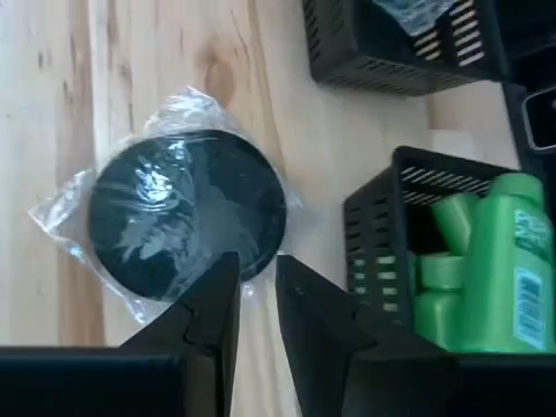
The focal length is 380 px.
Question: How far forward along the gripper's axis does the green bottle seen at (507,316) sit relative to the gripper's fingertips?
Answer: About 2.9 cm.

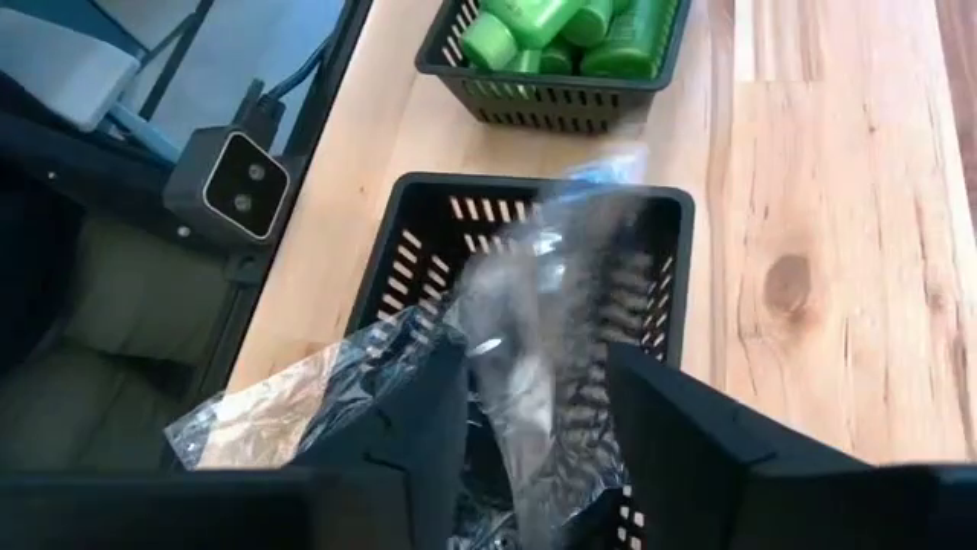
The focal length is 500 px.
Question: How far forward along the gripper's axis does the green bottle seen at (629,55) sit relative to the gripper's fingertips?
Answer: About 15.0 cm.

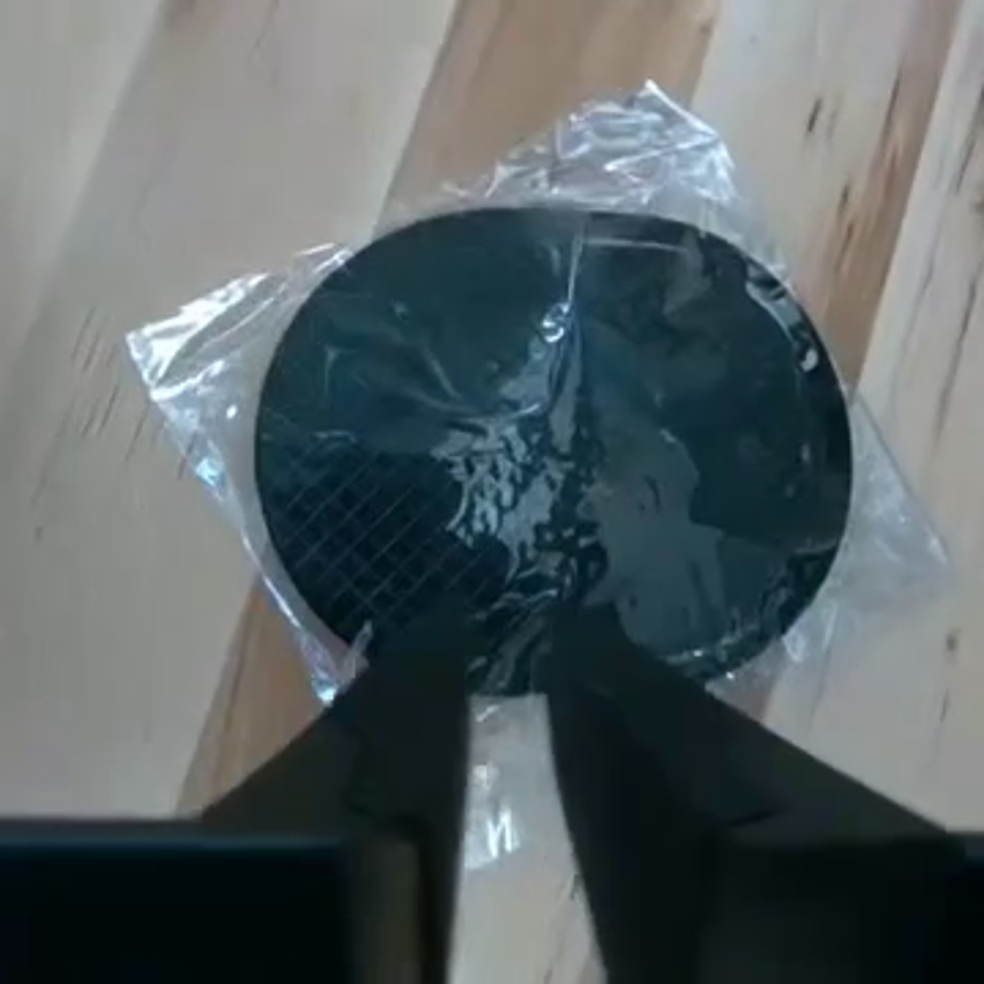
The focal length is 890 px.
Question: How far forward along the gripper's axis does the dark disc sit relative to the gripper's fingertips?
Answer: About 3.7 cm.

